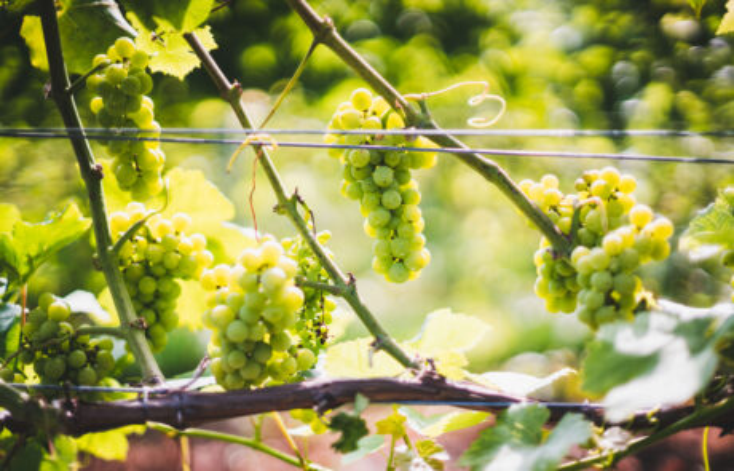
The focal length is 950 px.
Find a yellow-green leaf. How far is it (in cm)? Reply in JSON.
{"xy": [169, 48], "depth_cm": 71.0}
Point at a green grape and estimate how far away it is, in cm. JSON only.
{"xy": [383, 181], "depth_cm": 65.0}
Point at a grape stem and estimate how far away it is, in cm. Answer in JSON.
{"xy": [292, 208], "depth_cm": 65.1}
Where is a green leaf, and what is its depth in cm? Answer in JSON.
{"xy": [519, 380], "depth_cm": 67.4}
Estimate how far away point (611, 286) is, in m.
0.578
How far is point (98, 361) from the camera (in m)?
0.665
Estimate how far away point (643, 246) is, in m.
0.583
